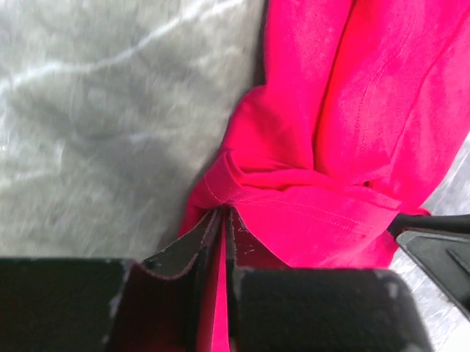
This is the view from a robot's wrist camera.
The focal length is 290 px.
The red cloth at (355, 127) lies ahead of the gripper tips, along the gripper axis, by 1.6 inches.
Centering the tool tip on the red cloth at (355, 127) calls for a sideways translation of 2.9 inches right.
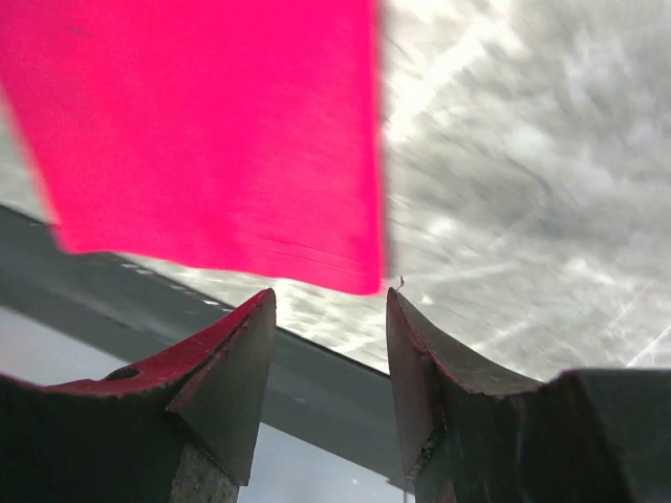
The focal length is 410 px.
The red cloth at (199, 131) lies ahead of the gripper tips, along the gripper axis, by 3.9 inches.
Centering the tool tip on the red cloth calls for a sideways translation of 2.7 inches left.
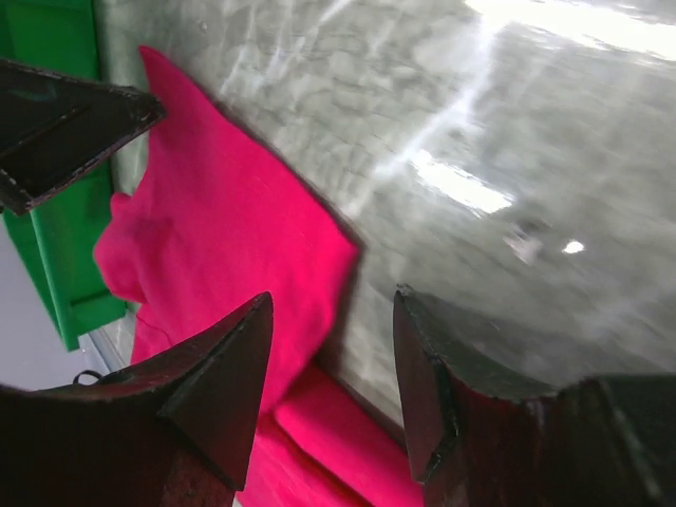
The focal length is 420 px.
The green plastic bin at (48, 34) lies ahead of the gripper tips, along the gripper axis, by 7.7 inches.
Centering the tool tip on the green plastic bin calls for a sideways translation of 7.5 inches left.
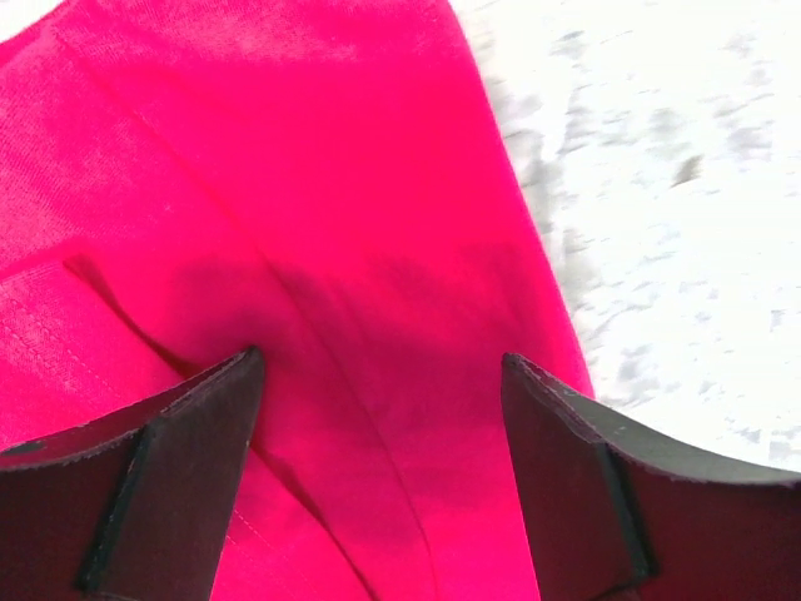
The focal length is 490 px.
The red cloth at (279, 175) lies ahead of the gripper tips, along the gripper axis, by 1.4 inches.
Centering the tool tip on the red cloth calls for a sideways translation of 1.1 inches left.
